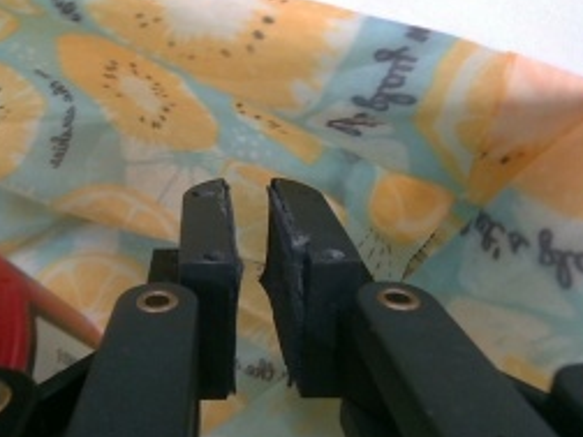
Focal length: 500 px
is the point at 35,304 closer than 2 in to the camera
No

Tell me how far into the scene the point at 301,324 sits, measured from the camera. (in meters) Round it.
About 0.08 m

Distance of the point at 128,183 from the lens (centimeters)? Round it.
About 16 cm

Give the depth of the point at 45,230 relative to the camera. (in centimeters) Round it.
About 17 cm

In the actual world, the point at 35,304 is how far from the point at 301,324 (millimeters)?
About 64 mm

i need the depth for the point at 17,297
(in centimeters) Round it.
About 10 cm

